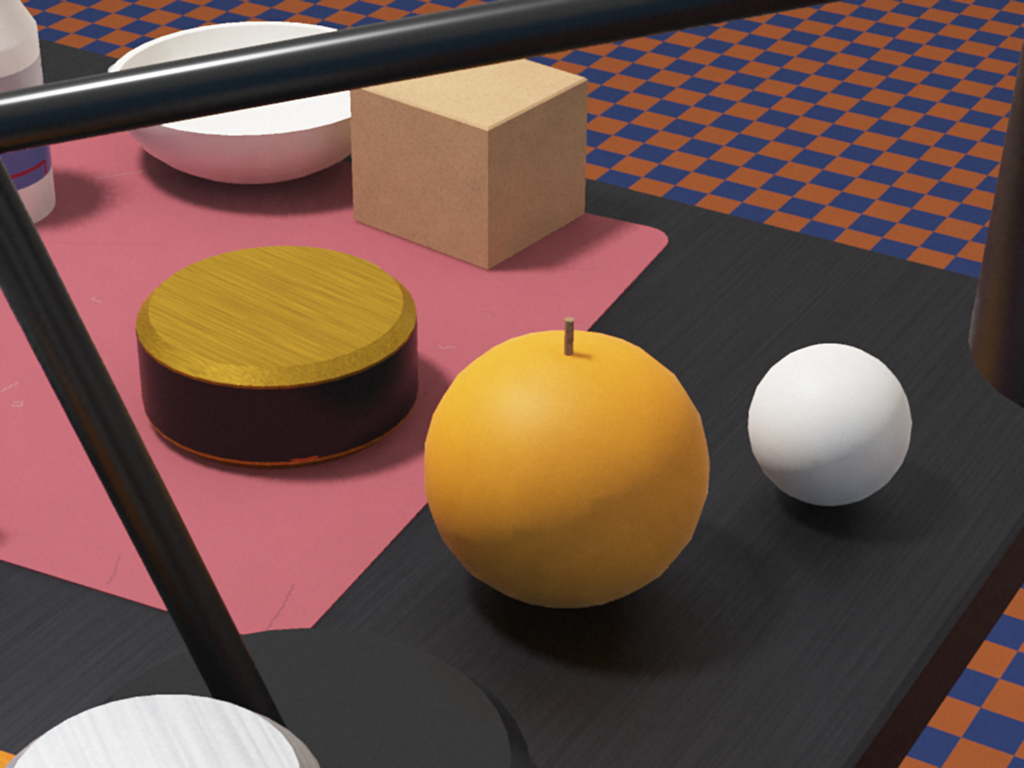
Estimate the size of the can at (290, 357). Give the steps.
Physical size ≈ 8.3 cm
Edges: (138, 357), (417, 357)
Size in pixels = 417 − 138 = 279 px
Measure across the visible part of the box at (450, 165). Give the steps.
Physical size ≈ 8.3 cm
Edges: (352, 169), (585, 161)
Size in pixels = √((585 − 352)² + (169 − 161)²) = 233 px
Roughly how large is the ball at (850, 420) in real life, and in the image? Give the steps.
Physical size ≈ 4.5 cm
Edges: (750, 440), (909, 409)
Size in pixels = √((909 − 750)² + (440 − 409)²) = 162 px
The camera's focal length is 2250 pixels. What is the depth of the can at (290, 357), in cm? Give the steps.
Distance = focal length × physical size ÷ size in pixels = 2250 × 8.3 ÷ 279 = 66.9 cm
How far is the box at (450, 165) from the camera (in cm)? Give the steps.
Distance = focal length × physical size ÷ size in pixels = 2250 × 8.3 ÷ 233 = 80.2 cm
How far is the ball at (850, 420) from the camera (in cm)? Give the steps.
Distance = focal length × physical size ÷ size in pixels = 2250 × 4.5 ÷ 162 = 62.5 cm
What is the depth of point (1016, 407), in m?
0.702
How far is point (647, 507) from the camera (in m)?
0.574
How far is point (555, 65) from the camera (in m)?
2.637
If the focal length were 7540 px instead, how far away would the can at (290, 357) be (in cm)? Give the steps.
Distance = focal length × physical size ÷ size in pixels = 7540 × 8.3 ÷ 279 = 224.3 cm
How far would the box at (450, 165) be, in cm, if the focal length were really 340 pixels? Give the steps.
Distance = focal length × physical size ÷ size in pixels = 340 × 8.3 ÷ 233 = 12.1 cm
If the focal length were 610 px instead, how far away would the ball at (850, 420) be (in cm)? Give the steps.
Distance = focal length × physical size ÷ size in pixels = 610 × 4.5 ÷ 162 = 16.9 cm
